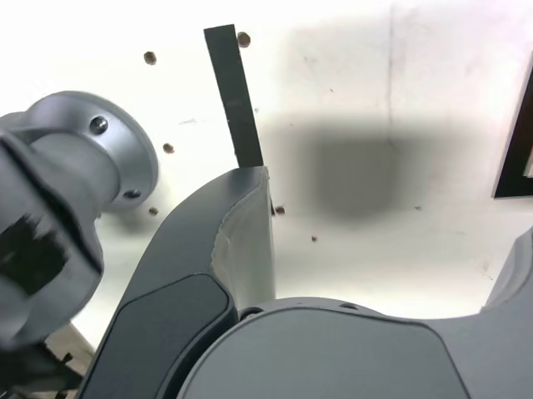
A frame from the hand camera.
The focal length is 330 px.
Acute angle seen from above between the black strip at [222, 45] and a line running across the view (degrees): 79°
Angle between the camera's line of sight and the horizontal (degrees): 53°
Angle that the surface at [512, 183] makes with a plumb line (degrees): 90°
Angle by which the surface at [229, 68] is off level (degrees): 0°
